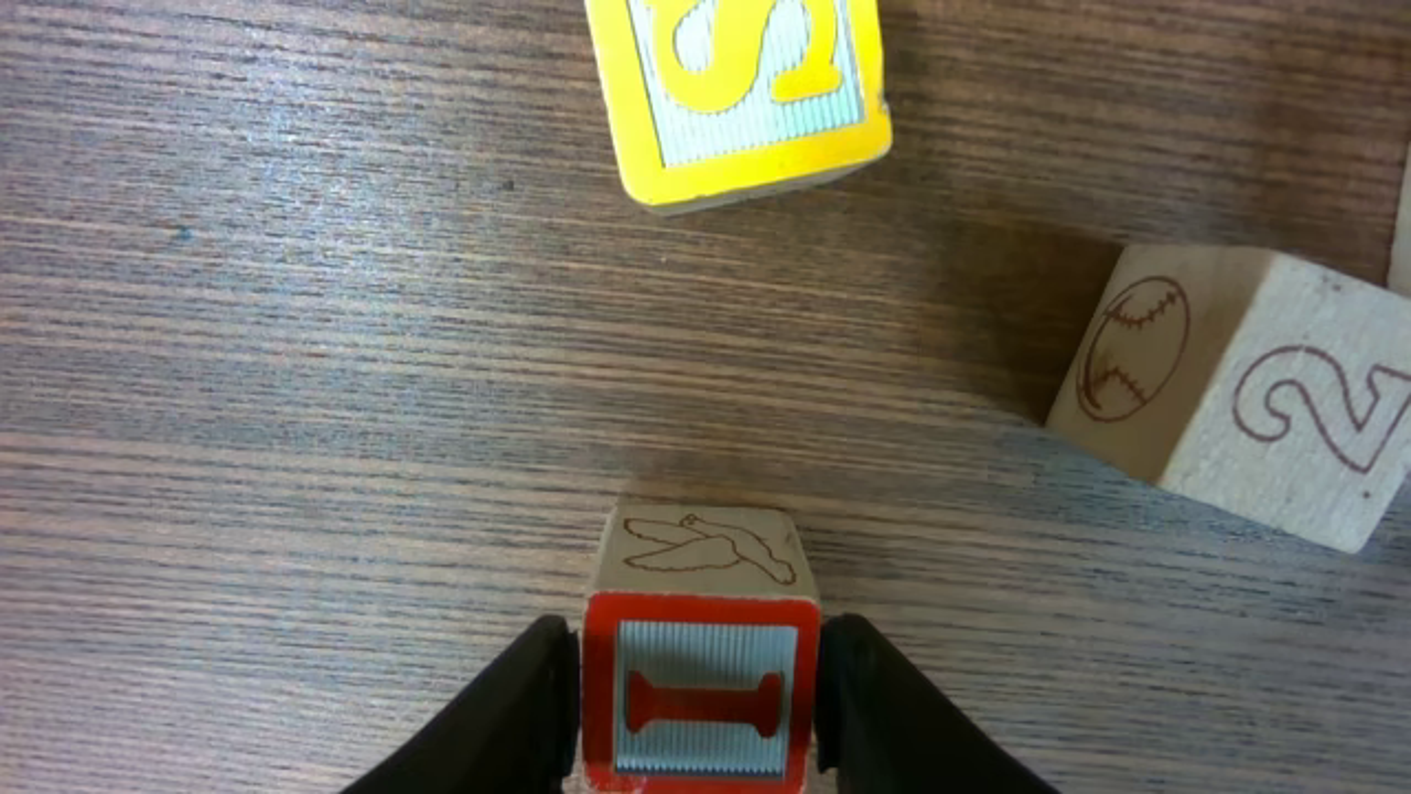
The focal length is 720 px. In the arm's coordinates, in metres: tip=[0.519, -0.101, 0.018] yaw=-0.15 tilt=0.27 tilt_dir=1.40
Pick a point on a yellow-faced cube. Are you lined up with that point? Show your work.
Yellow-faced cube: pixel (741, 78)
Where the gripper would land: (700, 651)
Gap right in the picture ~ 0.005 m
Gap up in the picture ~ 0.070 m
Picture right, in the arm's axes = (cos(yaw), sin(yaw)) = (cos(-0.15), sin(-0.15)) = (0.989, -0.149)
Picture up, in the arm's axes = (-sin(yaw), cos(yaw)) = (0.149, 0.989)
Move = gap right * picture right + gap up * picture up = 0.005 * (0.989, -0.149) + 0.070 * (0.149, 0.989) = (0.015, 0.068) m
New position = tip + move = (0.519, -0.101) + (0.015, 0.068) = (0.534, -0.033) m
Distance to move = sqrt(0.015**2 + 0.068**2) = 0.070 m
Lined up (within 0.02 m)? 0.070 >= 0.02, so no
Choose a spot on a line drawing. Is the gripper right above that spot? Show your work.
Line drawing: pixel (702, 543)
Where the gripper would land: (700, 651)
Gap right in the picture ~ 0.000 m
Gap up in the picture ~ 0.011 m
Picture right, in the arm's axes = (cos(yaw), sin(yaw)) = (cos(-0.15), sin(-0.15)) = (0.989, -0.149)
Picture up, in the arm's axes = (-sin(yaw), cos(yaw)) = (0.149, 0.989)
Move = gap right * picture right + gap up * picture up = 0.000 * (0.989, -0.149) + 0.011 * (0.149, 0.989) = (0.002, 0.011) m
New position = tip + move = (0.519, -0.101) + (0.002, 0.011) = (0.521, -0.090) m
Distance to move = sqrt(0.002**2 + 0.011**2) = 0.011 m
Lined up (within 0.02 m)? 0.011 < 0.02, so yes
